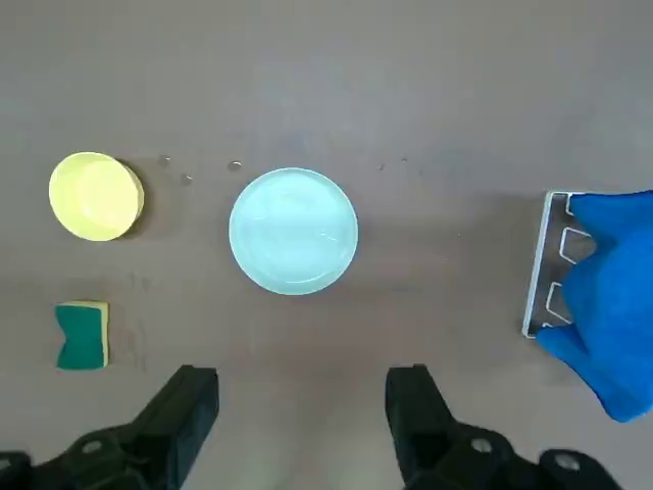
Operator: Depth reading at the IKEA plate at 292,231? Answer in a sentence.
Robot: The IKEA plate at 292,231 sits about 58.0 centimetres away.
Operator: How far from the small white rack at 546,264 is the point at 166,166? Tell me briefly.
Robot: Looks like 58.1 centimetres.
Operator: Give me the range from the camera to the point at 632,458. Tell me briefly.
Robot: Around 67.9 centimetres.
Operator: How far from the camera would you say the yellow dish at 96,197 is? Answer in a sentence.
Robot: The depth is 56.3 centimetres.
